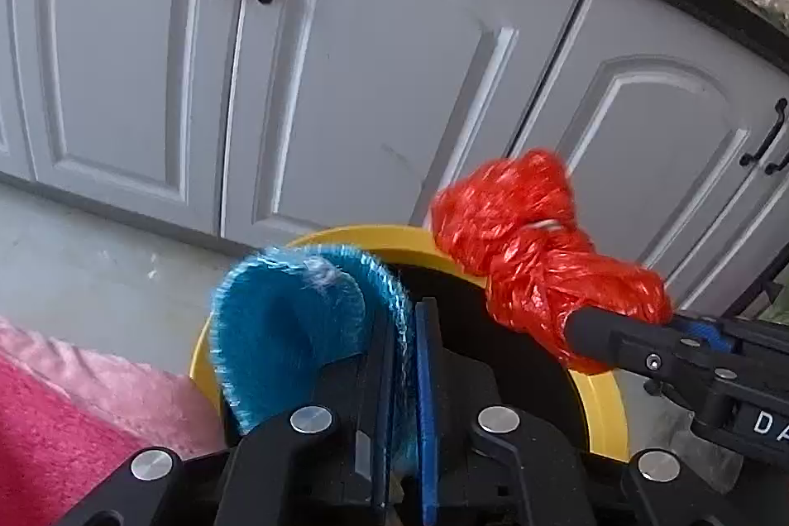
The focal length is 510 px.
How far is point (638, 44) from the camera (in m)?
0.570
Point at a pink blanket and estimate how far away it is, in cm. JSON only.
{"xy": [27, 419], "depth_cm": 15.0}
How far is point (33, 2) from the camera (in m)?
0.565
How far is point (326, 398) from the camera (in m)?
0.091
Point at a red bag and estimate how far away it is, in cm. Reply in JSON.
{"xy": [505, 222], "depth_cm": 21.2}
